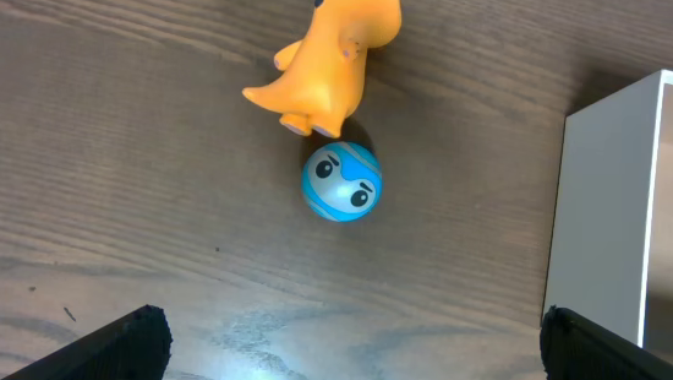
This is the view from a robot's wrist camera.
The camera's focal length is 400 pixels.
<question>The point at (666, 5) is how far from the camera?</question>
<answer>roughly 36.7 cm</answer>
<question>Give me the range from the camera to the point at (368, 202).</question>
<answer>roughly 27.5 cm</answer>
<question>70 cm: is the point at (665, 318) farther than that from the camera?</question>
<answer>no</answer>
<question>Judge whether the point at (656, 63) lies more than 20 cm away from the camera.</question>
<answer>yes</answer>
